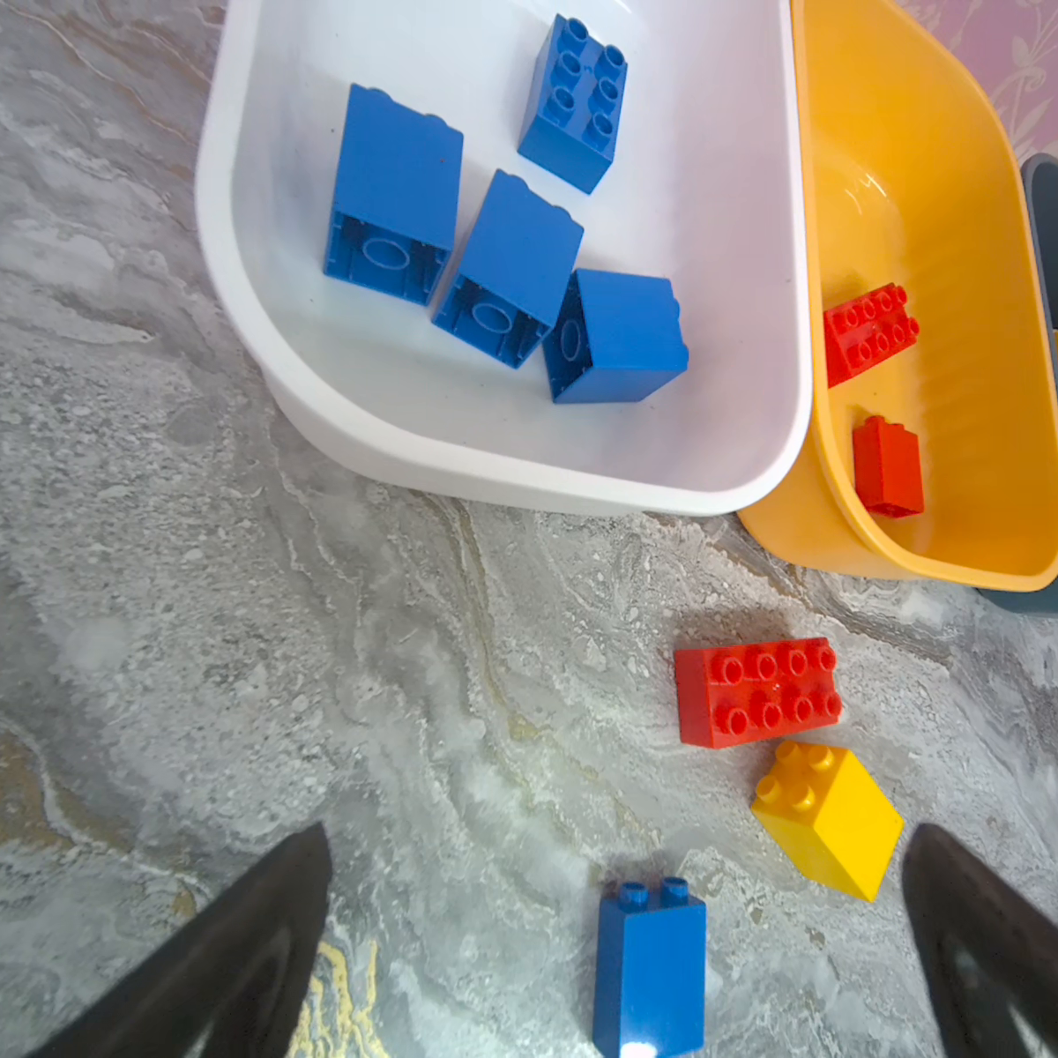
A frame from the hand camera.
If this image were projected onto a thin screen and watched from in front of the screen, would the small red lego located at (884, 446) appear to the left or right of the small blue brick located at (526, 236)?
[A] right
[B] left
A
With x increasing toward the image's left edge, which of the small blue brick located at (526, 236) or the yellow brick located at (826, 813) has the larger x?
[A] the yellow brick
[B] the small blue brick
B
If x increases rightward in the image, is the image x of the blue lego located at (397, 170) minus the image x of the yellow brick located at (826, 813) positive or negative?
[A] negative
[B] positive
A
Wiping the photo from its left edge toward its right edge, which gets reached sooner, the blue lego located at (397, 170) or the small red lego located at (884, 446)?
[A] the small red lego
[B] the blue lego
B
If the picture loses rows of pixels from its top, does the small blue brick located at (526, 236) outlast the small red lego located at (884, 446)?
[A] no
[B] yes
A
